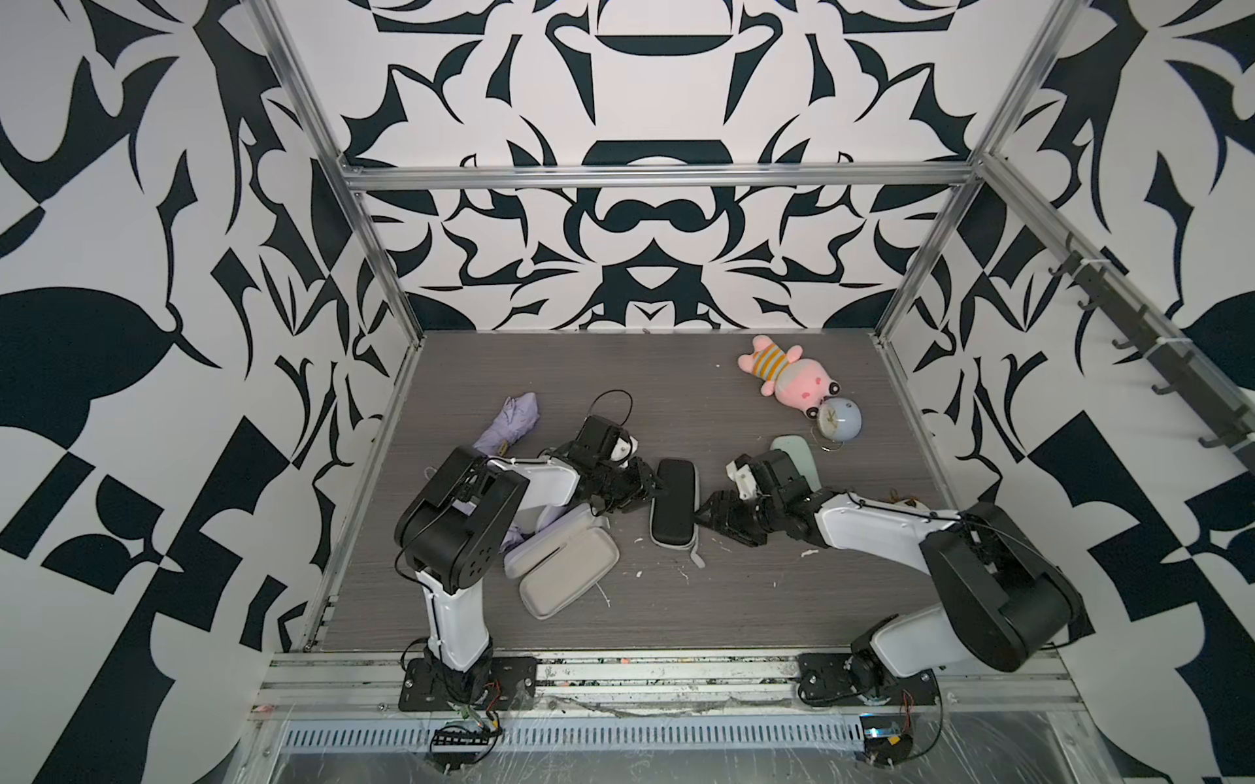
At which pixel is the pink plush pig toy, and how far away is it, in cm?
(803, 385), 104.8 cm
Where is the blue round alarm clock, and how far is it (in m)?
(840, 419), 0.974 m
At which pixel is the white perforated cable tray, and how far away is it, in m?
(685, 734), 0.714 m
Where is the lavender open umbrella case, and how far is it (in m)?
(580, 563), 0.858 m
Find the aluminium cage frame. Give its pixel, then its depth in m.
(982, 168), 0.906 m
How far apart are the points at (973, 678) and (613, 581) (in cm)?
58.2
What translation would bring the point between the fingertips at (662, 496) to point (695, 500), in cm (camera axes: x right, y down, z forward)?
6.1, 0.4, -0.8
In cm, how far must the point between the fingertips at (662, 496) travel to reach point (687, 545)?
10.3
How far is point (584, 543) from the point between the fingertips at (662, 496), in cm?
16.5
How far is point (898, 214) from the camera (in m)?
1.03
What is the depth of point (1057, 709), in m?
0.73
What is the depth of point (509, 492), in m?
0.52
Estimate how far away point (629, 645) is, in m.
0.79
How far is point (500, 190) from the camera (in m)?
0.99
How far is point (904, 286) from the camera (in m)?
1.15
